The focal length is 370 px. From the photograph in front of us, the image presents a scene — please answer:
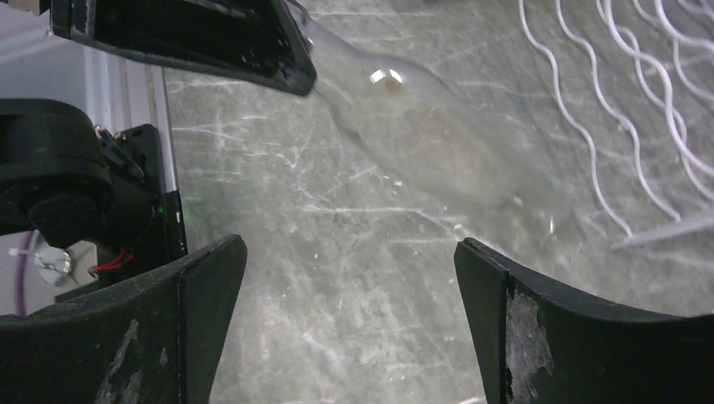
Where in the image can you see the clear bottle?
[429, 139]

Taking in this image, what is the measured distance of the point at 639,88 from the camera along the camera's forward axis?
1.158 ft

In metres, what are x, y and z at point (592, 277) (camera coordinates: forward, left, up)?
(0.305, -0.193, -0.065)

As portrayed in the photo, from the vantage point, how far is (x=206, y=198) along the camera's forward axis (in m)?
0.362

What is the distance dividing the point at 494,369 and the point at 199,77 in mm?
422

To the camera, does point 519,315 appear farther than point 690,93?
No

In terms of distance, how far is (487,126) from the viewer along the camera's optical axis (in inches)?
14.07

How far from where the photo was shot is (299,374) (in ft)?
0.992

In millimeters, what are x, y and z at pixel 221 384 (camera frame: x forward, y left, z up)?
(306, 120, -155)

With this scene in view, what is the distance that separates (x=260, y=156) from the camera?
0.371 meters

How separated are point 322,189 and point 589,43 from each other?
314mm

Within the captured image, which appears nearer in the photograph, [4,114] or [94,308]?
[94,308]

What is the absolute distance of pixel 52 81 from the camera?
427 mm

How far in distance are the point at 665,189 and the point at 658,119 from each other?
0.071 m

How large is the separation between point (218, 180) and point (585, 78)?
0.382 meters

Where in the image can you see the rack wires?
(653, 98)

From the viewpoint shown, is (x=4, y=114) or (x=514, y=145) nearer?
(x=4, y=114)

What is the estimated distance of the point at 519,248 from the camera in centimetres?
31.8

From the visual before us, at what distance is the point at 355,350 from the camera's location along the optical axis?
0.999 ft
